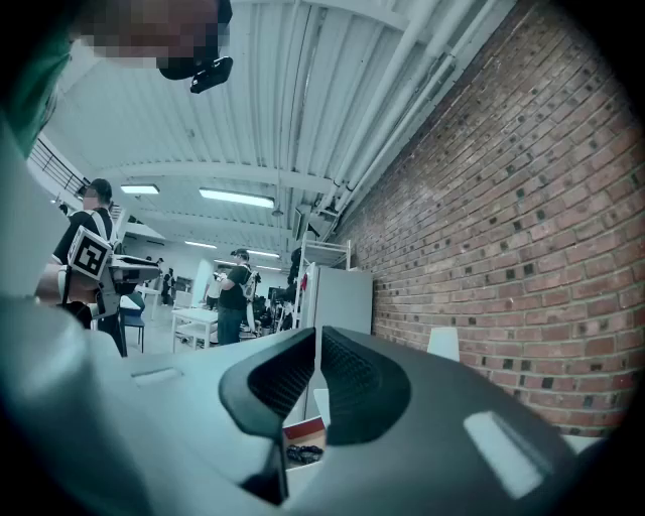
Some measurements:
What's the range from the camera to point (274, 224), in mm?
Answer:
3581 mm.
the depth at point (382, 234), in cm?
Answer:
135.4 cm.
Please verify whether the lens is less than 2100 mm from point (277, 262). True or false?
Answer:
False.
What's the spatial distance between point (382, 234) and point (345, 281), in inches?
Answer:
22.5 in.
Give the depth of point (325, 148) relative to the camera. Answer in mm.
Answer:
1611 mm.
